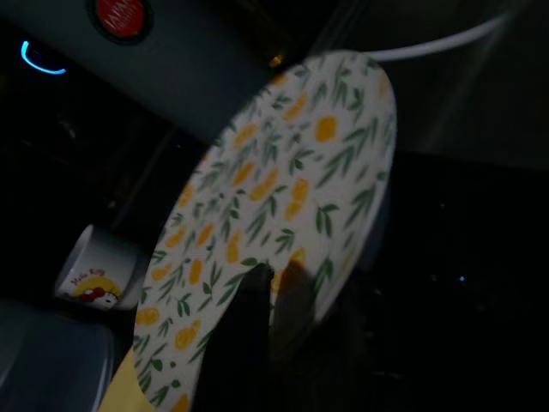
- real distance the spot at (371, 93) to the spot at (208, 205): 3.8 in
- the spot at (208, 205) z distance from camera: 7.1 in
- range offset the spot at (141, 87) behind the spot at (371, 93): 6.6 in
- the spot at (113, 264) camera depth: 14.3 in
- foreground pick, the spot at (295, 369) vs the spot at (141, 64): The spot at (295, 369)
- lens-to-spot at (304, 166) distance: 6.5 in
